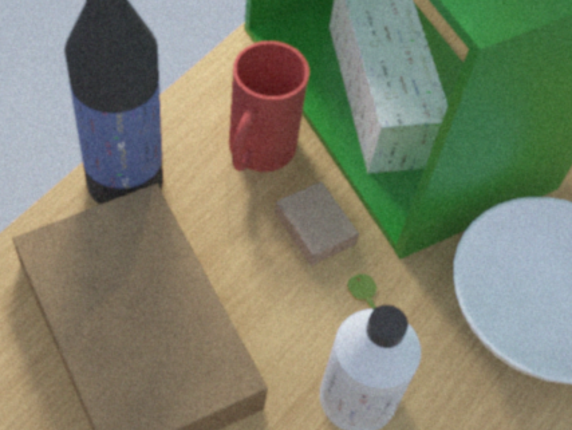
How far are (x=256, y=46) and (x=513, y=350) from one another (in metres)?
0.366

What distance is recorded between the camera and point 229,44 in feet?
3.376

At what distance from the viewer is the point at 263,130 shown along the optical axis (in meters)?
0.885

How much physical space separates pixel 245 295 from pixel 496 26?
340mm

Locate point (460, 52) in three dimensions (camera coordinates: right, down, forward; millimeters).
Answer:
(193, -180, 1052)

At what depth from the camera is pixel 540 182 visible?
92.1cm

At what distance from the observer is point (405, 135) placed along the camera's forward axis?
2.933 feet

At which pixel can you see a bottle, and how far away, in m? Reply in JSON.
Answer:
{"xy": [113, 77], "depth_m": 0.742}

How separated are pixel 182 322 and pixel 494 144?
30.3 centimetres

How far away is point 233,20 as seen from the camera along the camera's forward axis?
2.258m

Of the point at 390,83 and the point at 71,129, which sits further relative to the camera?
the point at 71,129

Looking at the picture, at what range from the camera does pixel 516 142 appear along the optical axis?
81.4 centimetres

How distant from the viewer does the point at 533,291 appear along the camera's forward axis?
0.888 m

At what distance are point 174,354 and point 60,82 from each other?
1461 millimetres

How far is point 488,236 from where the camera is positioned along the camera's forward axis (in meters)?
0.880

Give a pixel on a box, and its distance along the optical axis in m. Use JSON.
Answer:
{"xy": [316, 223], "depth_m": 0.888}

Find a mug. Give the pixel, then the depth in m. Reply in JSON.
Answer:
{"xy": [267, 114], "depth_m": 0.864}

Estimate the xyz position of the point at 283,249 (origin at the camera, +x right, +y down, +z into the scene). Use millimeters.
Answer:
(-3, 33, 894)
